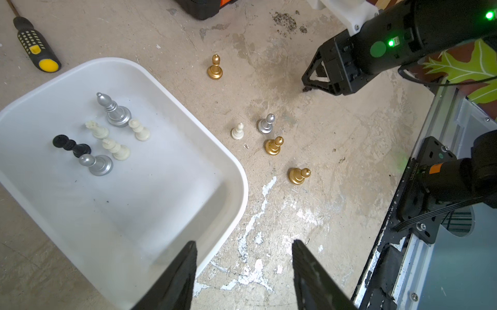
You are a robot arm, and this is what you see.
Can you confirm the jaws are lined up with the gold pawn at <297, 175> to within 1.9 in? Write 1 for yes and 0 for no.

0

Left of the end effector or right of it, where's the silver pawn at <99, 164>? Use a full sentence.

Relative to the end effector, the silver pawn at <99, 164> falls on the left.

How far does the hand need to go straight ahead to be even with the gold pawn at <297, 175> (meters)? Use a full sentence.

Moving straight along its axis, the tool tip reaches the level of the gold pawn at <297, 175> after 0.165 m.

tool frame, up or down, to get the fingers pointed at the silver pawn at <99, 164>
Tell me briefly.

Move down.

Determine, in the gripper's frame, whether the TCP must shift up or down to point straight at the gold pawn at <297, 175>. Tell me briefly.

Move the gripper down.

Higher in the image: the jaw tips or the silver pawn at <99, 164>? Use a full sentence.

The silver pawn at <99, 164> is higher in the image.

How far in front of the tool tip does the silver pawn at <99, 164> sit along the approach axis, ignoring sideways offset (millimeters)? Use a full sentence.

The forward offset of the silver pawn at <99, 164> from the gripper's fingertips along the gripper's pointing direction is 124 mm.

